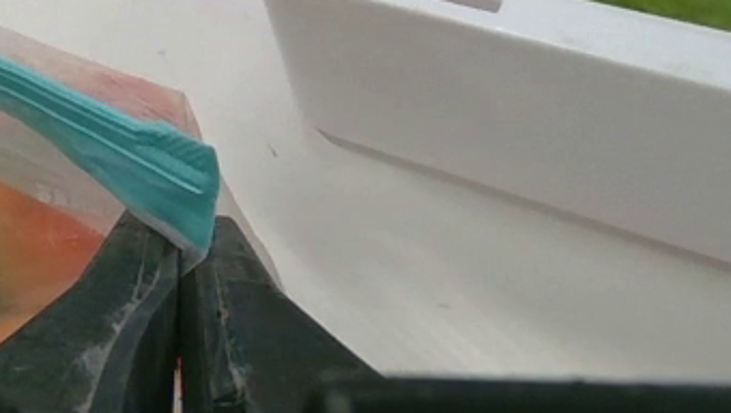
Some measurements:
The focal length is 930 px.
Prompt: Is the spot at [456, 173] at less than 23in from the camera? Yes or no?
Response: Yes.

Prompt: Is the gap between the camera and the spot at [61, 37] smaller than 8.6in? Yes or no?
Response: No.

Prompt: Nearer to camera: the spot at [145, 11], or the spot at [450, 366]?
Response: The spot at [450, 366].

